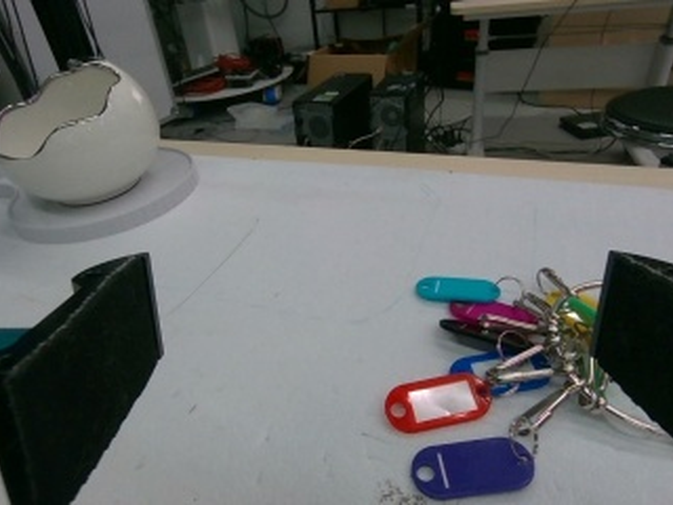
| breadth of the white bowl near (x=74, y=137) | 0.124 metres |
| the white bowl near (x=74, y=137) range from camera | 0.337 metres |
